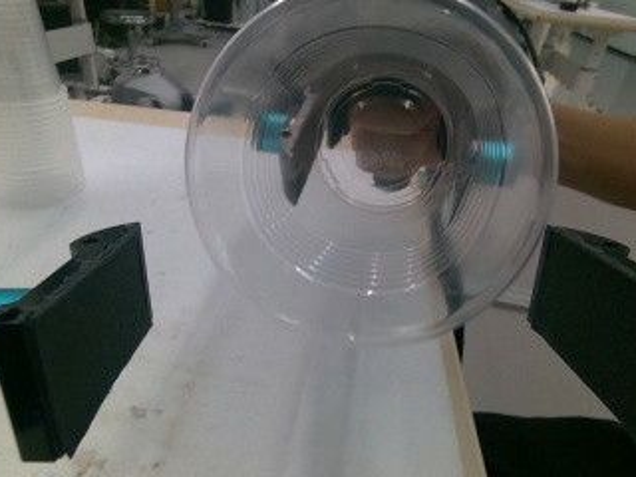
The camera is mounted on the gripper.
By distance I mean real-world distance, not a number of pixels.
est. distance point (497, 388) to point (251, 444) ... 101.1cm.
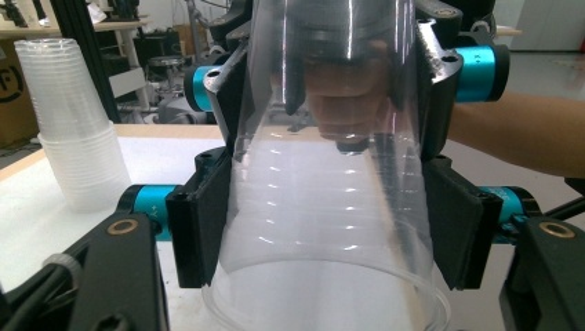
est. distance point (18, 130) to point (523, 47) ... 545.5cm.
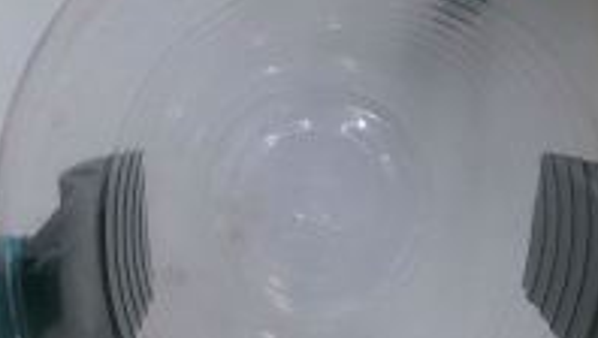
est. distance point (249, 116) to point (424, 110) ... 3.0cm.
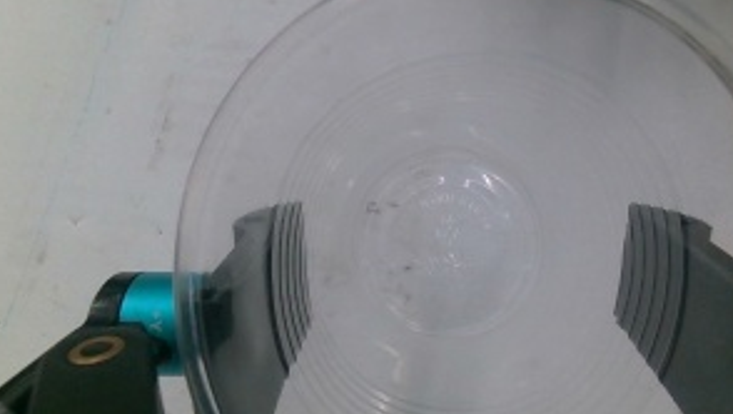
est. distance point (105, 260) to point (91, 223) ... 1.9cm.
